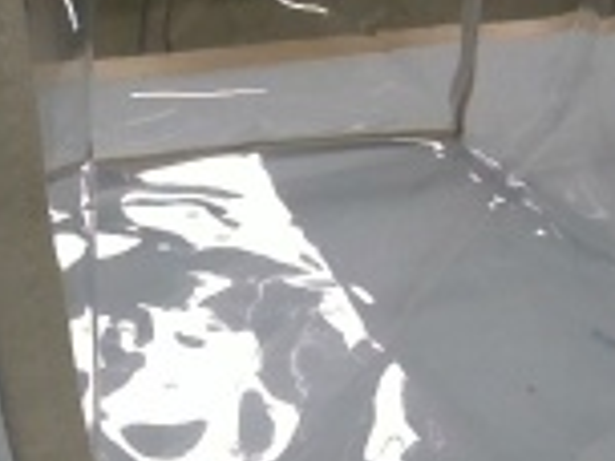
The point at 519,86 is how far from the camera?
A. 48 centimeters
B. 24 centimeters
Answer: A
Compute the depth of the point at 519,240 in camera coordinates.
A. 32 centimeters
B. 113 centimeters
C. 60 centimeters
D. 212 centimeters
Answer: A
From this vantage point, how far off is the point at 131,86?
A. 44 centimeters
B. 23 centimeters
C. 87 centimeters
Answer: A
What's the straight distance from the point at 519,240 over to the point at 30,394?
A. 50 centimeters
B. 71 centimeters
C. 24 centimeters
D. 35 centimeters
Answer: C
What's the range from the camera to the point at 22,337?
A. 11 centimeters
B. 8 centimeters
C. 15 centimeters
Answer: A
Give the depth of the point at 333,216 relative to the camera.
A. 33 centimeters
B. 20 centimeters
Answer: A
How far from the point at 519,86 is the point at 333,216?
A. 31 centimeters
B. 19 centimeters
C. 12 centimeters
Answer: B
